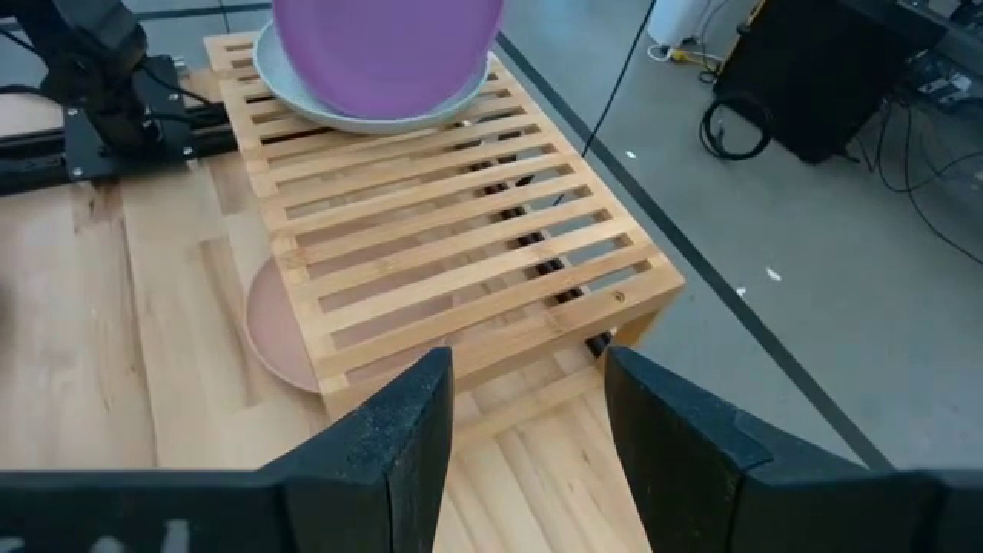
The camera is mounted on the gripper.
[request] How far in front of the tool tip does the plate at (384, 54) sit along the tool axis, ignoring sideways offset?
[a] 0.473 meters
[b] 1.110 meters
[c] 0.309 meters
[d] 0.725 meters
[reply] [c]
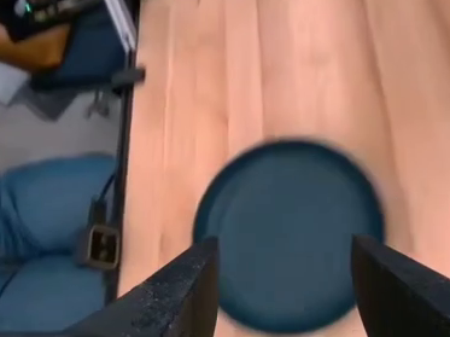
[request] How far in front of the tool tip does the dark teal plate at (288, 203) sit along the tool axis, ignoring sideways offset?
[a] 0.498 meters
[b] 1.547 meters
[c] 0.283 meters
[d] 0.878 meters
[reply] [c]
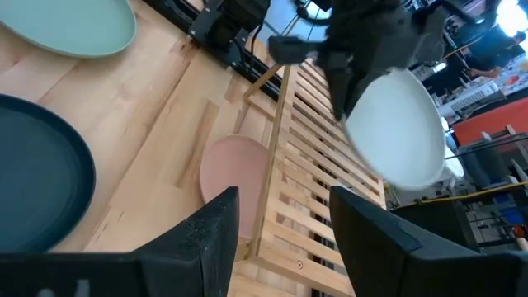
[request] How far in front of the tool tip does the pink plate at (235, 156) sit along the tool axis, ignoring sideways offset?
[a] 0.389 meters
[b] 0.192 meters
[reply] [a]
